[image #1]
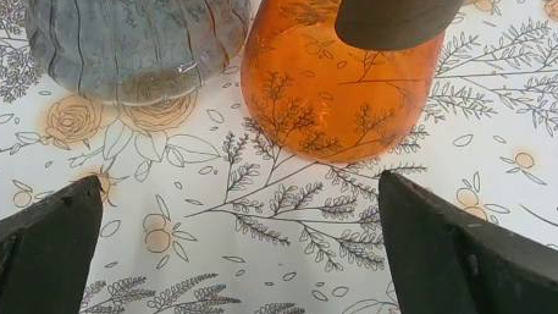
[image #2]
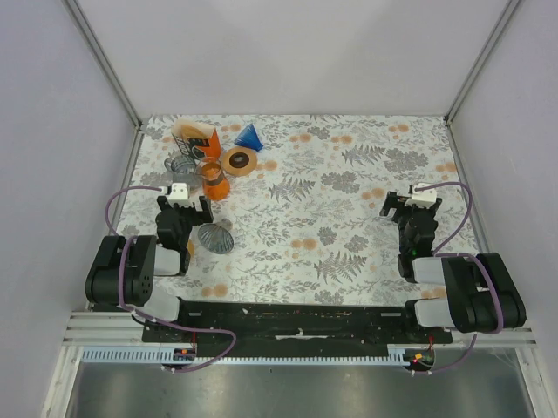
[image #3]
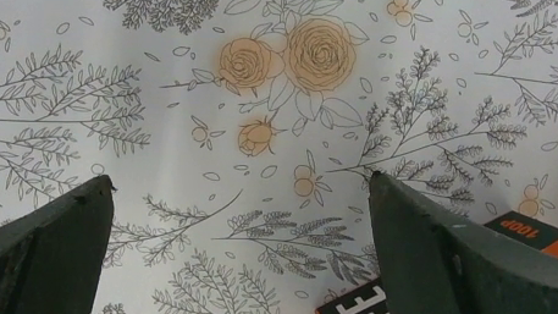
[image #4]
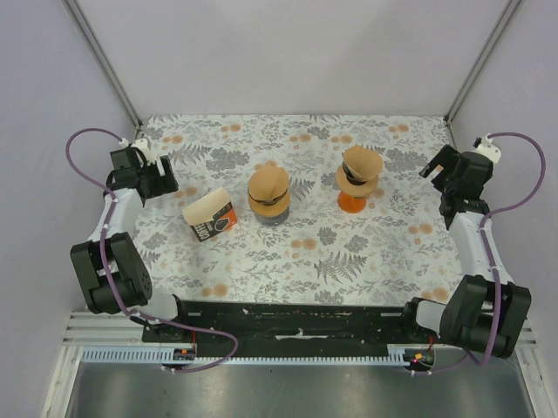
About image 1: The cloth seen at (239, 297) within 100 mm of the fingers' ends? Yes.
